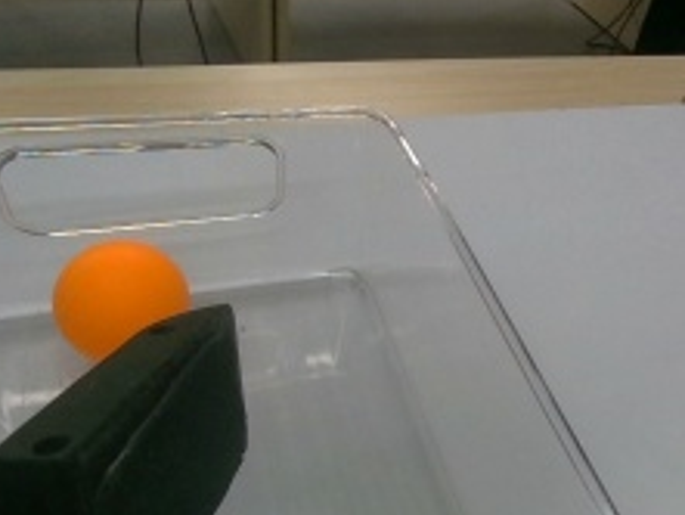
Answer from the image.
Question: Work out which of point (618, 35) and point (66, 367) is closer to the camera. Return JSON.
Answer: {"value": "point (66, 367)"}

Question: what is distance of point (134, 473) to the camera
Answer in metres. Return JSON.
Answer: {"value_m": 0.071}

Question: Which is the closer of the two, point (209, 355) or point (286, 1)? Return JSON.
Answer: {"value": "point (209, 355)"}

Question: Estimate how far from the lens point (385, 290) is. Answer in metres. Return JSON.
Answer: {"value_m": 0.281}

Question: Along the viewing direction, how far away is point (379, 97)? Answer in metres. Return JSON.
Answer: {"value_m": 0.436}

Question: Give an estimate of the distance between point (286, 1) and point (134, 473). Answer in metres. Return JSON.
Answer: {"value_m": 1.496}

Question: If I drew a straight line from point (66, 367) to point (385, 290), how long would it be? Answer in metres. Return JSON.
Answer: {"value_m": 0.119}

